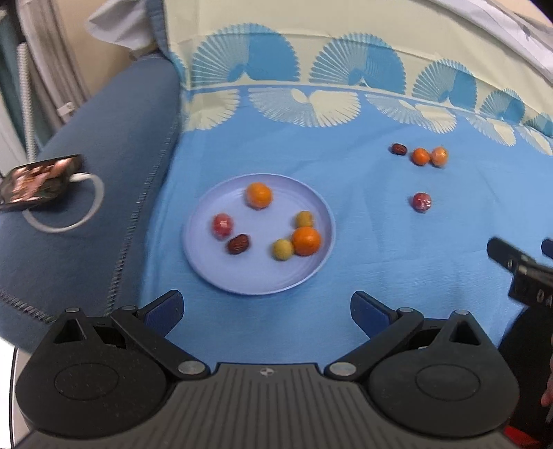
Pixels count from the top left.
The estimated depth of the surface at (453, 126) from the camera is 51 cm.
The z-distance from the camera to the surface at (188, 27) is 45 cm.
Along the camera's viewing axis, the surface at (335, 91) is 58 cm out.
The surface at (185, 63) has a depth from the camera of 51 cm.
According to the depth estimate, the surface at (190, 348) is 26 cm from the camera.
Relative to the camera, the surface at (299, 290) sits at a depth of 30 cm.
